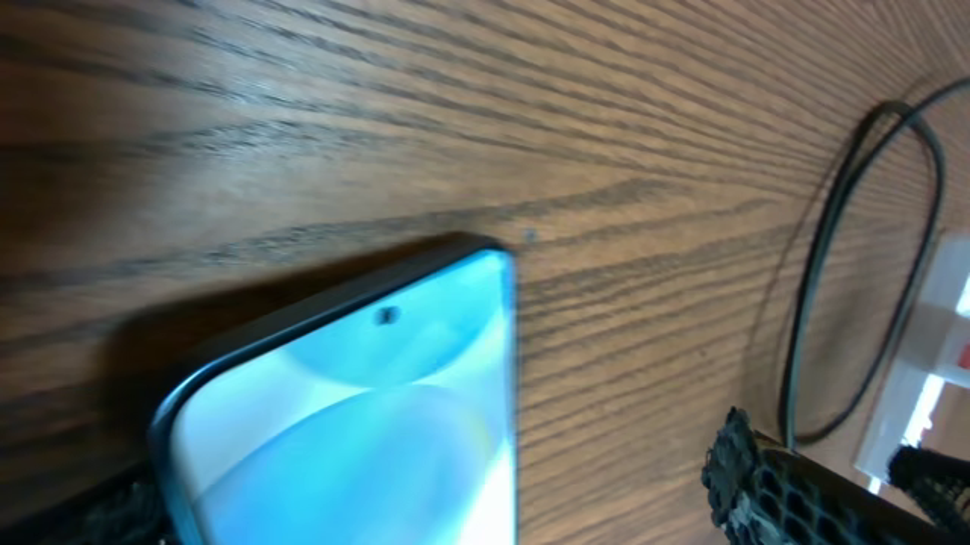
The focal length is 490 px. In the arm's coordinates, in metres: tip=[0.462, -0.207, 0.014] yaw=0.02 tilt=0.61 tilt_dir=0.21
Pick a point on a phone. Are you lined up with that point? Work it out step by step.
Phone: pixel (331, 436)
Where the gripper would land, going straight down: (443, 410)
Offset right in the image: about -0.025 m
Offset up in the image: about 0.005 m (as if seen from straight overhead; perspective puts the point's pixel below the landing spot)
Image right, in the arm's axes = (cos(yaw), sin(yaw)) = (cos(0.02), sin(0.02)) = (1.000, 0.020)
Image up, in the arm's axes = (-sin(yaw), cos(yaw)) = (-0.020, 1.000)
Move = offset right * image right + offset up * image up = -0.025 * (1.000, 0.020) + 0.005 * (-0.020, 1.000) = (-0.025, 0.005) m
Target = tip + move = (0.462, -0.207) + (-0.025, 0.005) = (0.437, -0.202) m
Length of the move = sqrt((-0.025)^2 + 0.005^2) = 0.025 m
Lined up (within 0.02 m)? 0.025 >= 0.02, so no
